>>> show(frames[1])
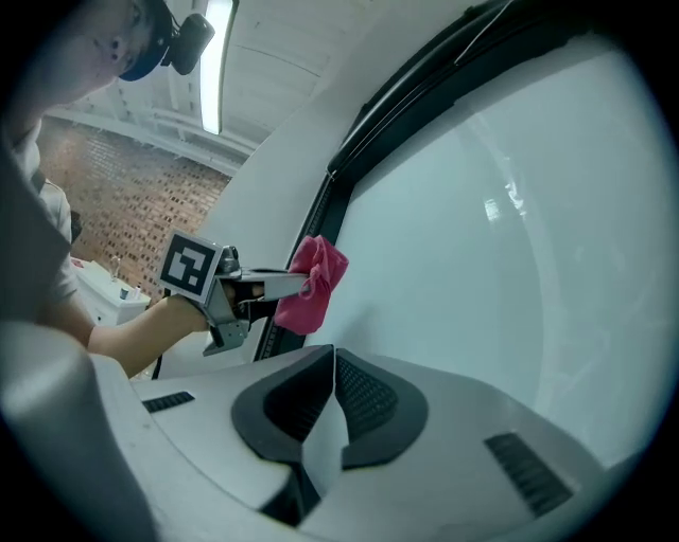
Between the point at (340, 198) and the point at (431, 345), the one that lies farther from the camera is the point at (340, 198).
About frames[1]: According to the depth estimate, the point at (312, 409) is 3 inches from the camera.
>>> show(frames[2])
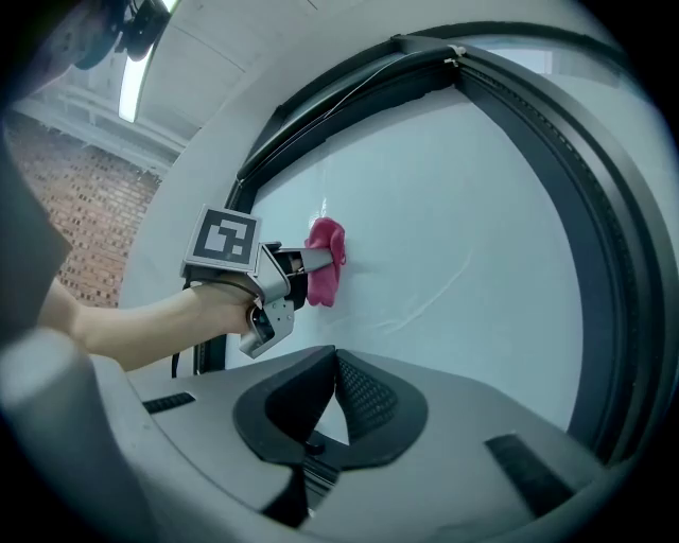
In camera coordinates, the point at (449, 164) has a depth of 8 inches.
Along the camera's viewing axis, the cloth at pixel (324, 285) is 9 inches out.
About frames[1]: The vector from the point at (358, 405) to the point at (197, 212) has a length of 86 inches.
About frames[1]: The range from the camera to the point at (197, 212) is 55 inches.
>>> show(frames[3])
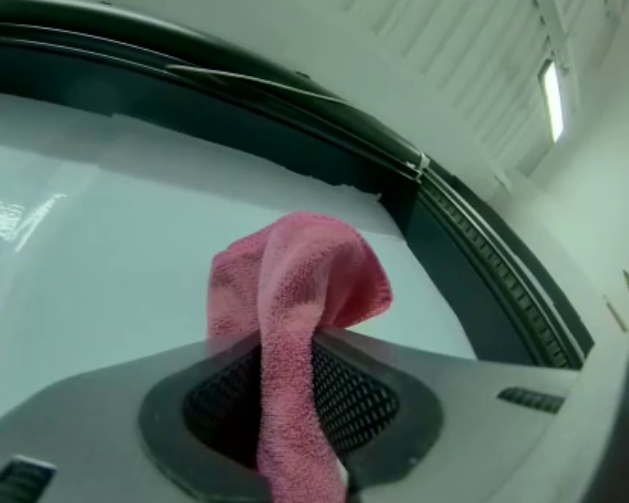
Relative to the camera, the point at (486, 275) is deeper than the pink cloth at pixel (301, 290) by 6 inches.
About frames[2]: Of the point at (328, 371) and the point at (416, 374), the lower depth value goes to the point at (416, 374).
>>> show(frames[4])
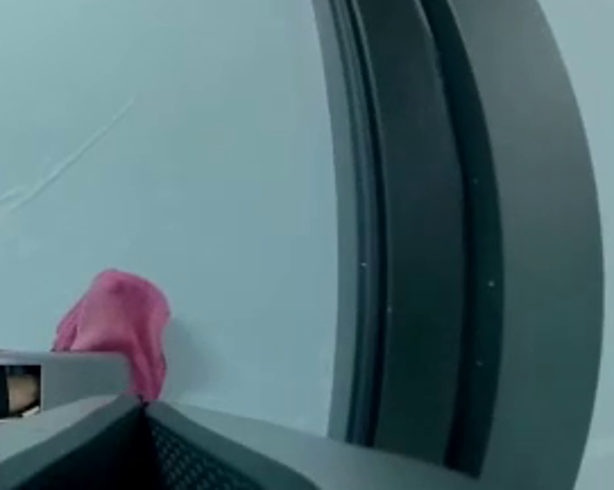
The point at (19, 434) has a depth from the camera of 2 inches.
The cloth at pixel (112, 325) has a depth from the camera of 7 inches.
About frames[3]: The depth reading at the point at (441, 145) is 69 inches.
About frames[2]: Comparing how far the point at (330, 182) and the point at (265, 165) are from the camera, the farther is the point at (265, 165).
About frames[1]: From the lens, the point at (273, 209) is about 19 inches away.
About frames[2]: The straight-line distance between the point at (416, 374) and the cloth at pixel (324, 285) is 7 inches.
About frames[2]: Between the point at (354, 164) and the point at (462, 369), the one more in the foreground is the point at (462, 369).
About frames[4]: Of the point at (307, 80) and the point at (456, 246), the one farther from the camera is the point at (307, 80).
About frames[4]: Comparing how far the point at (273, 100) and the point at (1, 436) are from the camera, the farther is the point at (273, 100).
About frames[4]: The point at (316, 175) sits 10 inches from the camera.
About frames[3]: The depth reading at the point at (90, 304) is 3 inches.
